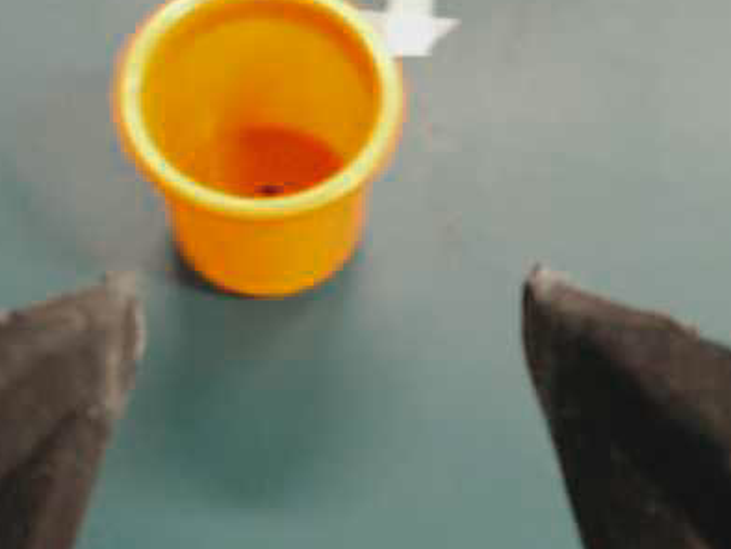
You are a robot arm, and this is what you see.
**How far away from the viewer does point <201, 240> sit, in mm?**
267 millimetres.

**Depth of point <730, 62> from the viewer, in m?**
0.331 metres.

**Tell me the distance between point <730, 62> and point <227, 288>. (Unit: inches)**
6.1 inches.

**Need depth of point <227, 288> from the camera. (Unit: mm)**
294 millimetres.

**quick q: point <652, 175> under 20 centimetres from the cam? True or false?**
False.

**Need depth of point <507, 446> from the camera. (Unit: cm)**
28.5 centimetres.

